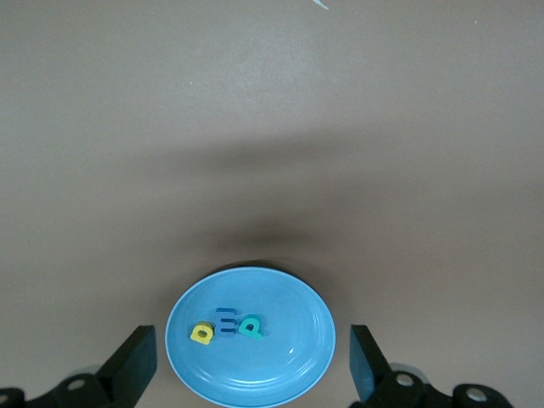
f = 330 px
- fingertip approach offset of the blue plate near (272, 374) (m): 0.239
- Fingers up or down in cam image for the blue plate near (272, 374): down
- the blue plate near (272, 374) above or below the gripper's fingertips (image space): below
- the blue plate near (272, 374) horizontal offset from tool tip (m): 0.007 right
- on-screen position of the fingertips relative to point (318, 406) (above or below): above
